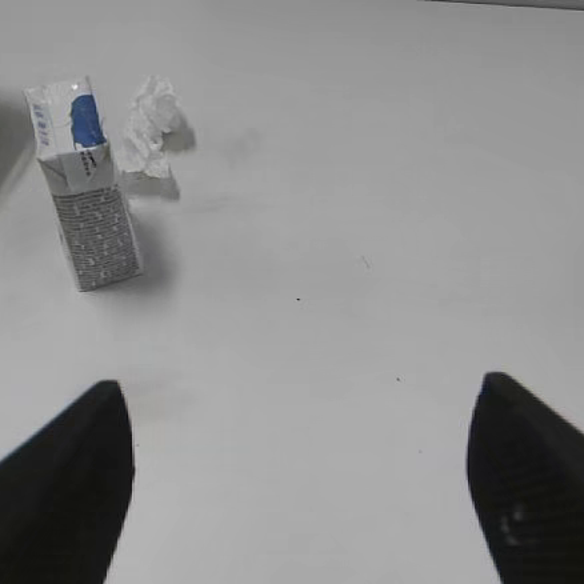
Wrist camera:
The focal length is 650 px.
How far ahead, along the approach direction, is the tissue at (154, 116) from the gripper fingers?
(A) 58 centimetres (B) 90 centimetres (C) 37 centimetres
(C)

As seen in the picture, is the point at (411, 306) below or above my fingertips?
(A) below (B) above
(B)

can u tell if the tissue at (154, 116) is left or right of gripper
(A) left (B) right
(A)

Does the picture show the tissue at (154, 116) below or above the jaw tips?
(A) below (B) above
(B)

